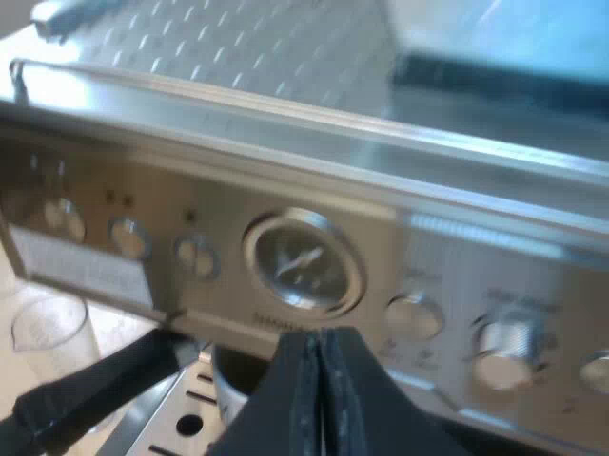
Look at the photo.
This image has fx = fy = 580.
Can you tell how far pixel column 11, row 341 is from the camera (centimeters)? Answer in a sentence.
In camera coordinates, pixel column 11, row 341 has a depth of 40.4 centimeters.

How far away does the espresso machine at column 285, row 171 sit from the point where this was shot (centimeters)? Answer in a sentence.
The espresso machine at column 285, row 171 has a depth from the camera of 18.3 centimeters.

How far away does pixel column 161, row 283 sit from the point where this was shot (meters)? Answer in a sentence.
The z-distance from the camera to pixel column 161, row 283 is 0.242 meters.

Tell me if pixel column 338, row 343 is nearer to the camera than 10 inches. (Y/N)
Y

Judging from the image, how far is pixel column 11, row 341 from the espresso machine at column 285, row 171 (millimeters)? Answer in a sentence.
distance from pixel column 11, row 341 to the espresso machine at column 285, row 171 is roughly 311 millimeters

